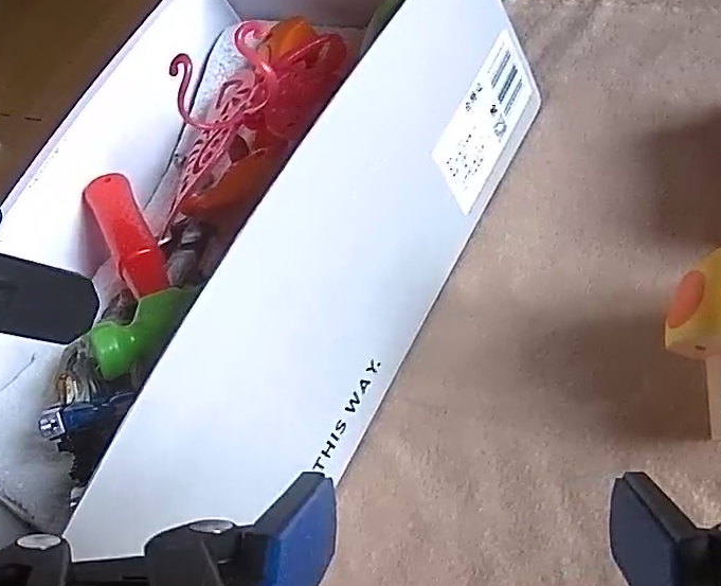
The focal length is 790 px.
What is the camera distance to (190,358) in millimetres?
267

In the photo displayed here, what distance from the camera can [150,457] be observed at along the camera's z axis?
0.260 m

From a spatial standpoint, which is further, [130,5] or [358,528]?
[130,5]

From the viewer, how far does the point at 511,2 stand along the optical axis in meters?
0.487

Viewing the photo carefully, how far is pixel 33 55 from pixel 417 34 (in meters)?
1.836

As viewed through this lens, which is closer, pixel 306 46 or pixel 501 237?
pixel 501 237

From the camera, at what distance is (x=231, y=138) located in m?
0.389

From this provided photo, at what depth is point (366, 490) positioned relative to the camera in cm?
33.7

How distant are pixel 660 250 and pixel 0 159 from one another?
1557 mm

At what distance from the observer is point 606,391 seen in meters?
0.307

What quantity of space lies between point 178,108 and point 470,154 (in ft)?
0.669

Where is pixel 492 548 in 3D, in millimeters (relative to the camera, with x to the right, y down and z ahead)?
(50, 99, 294)

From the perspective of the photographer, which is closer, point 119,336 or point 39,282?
point 39,282

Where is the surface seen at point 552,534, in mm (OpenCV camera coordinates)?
(72, 92, 286)

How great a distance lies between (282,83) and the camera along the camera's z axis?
1.302 ft

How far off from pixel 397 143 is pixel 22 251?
22.6cm

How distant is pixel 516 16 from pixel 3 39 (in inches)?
82.06

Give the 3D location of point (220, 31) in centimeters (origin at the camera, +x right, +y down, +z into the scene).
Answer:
(-9.3, -16.7, 48.6)

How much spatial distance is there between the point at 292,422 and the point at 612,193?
7.24 inches

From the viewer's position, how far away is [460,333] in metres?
0.359

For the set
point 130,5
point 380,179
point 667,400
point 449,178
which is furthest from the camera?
point 130,5

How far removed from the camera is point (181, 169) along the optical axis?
0.453 metres

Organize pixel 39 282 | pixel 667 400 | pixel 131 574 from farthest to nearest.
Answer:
pixel 667 400, pixel 39 282, pixel 131 574
